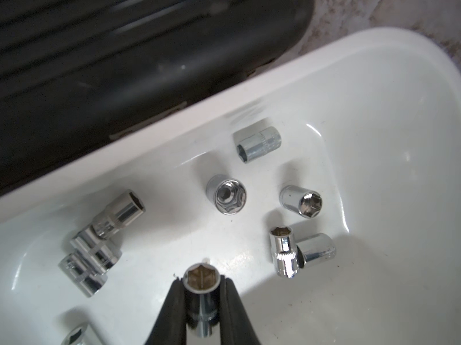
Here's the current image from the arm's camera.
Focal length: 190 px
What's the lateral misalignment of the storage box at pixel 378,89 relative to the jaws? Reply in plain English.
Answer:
With respect to the gripper tips, the lateral displacement of the storage box at pixel 378,89 is 7.0cm right.
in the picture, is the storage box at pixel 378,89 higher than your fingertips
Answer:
Yes.
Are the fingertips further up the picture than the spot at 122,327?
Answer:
Yes.
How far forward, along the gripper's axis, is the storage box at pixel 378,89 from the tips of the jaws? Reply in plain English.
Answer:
Depth-wise, along the approach, the storage box at pixel 378,89 lies in front of the fingers by 2.2cm.
